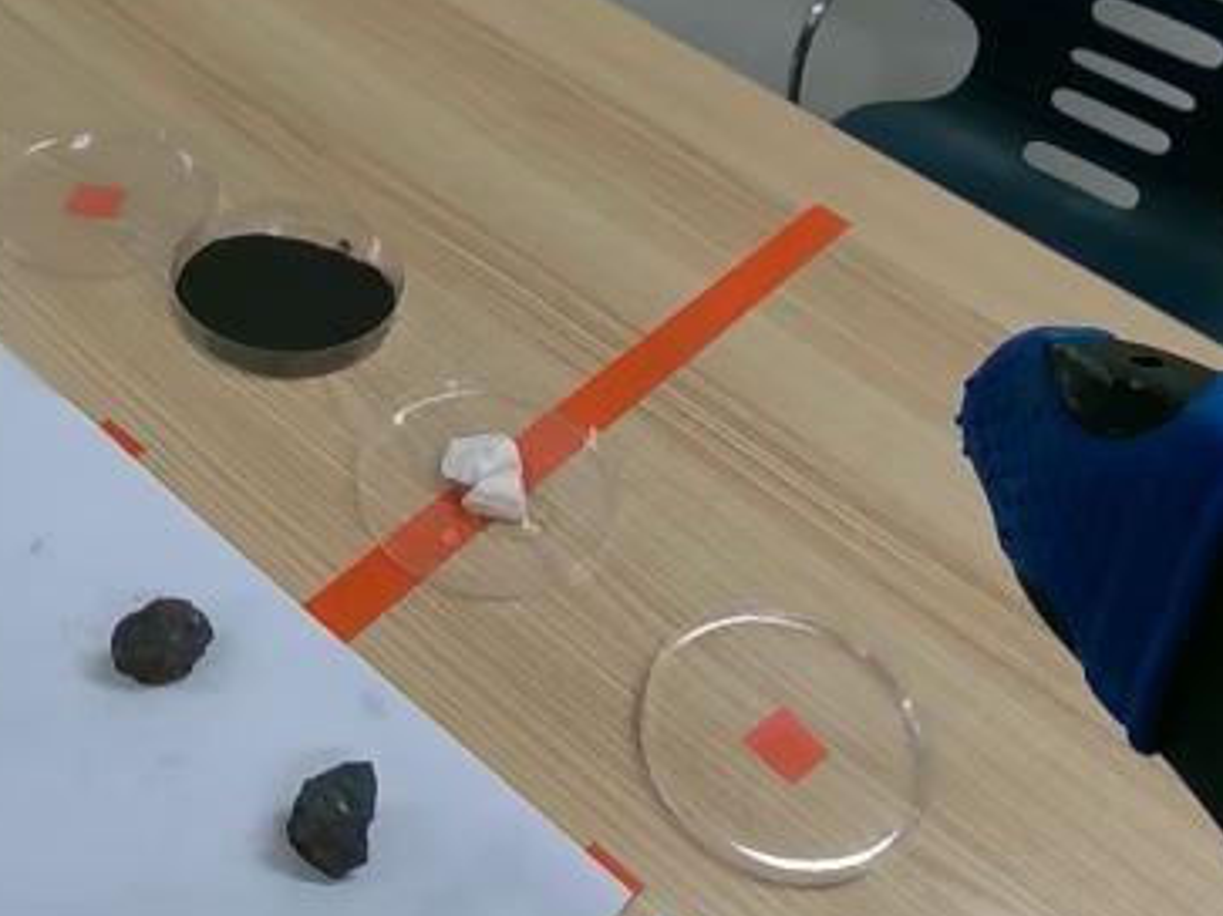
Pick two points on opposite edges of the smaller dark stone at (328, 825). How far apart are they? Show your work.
True size: about 2.7 cm
Opposite edges: (321, 872), (339, 766)
Size in pixels = sqrt((339 - 321)^2 + (872 - 766)^2) = 108 px
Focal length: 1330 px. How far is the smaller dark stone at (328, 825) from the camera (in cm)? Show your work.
Depth = focal length * true size / size in pixels = 1330 * 2.7 / 108 = 33.3 cm
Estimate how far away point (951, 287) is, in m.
0.587
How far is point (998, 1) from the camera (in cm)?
114.1
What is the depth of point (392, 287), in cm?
52.9
